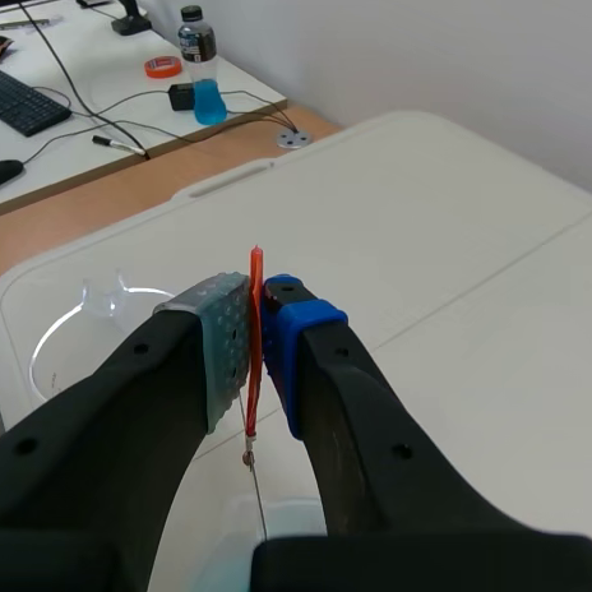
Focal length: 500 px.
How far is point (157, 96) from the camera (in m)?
1.138
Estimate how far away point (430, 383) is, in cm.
36.3
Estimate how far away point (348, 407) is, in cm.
7.5
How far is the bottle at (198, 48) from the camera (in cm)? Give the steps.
Actual span ≈ 22.2 cm
Edges: (191, 5), (211, 123)
Apparent span = √((211 − 191)² + (123 − 5)²) = 120 px
Depth = focal length × actual span ÷ apparent span = 500 × 22.2 ÷ 120 = 92.5 cm
